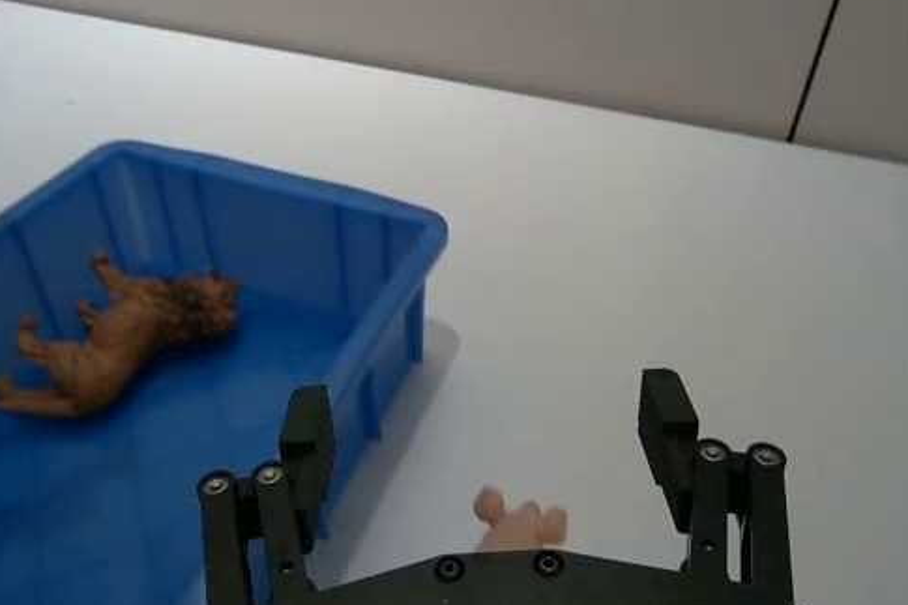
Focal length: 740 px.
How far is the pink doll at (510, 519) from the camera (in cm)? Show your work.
Actual size ≈ 2.9 cm
Edge pixels: (478, 519), (568, 519)
Apparent size = 568 - 478 = 90 px
Distance = focal length × actual size / apparent size = 740 × 2.9 / 90 = 23.8 cm
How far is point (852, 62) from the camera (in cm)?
49.2
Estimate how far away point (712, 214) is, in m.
0.453
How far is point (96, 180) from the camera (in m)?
0.343
